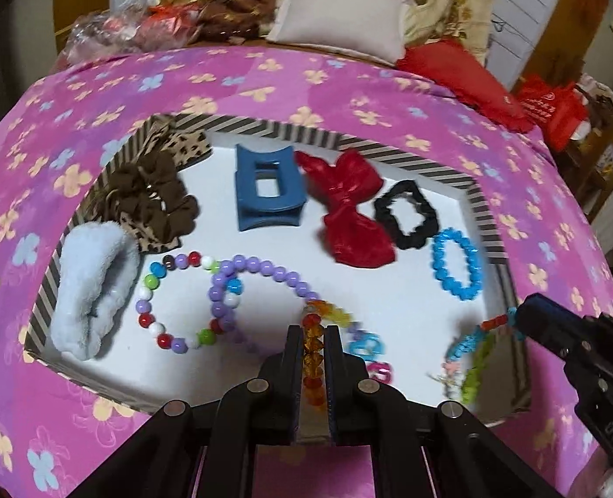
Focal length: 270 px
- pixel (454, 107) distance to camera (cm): 45.7
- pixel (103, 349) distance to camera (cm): 12.5
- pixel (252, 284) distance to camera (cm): 17.0
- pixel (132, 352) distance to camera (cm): 13.1
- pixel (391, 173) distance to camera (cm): 24.6
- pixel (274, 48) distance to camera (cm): 45.1
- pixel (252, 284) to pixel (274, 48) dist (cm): 52.9
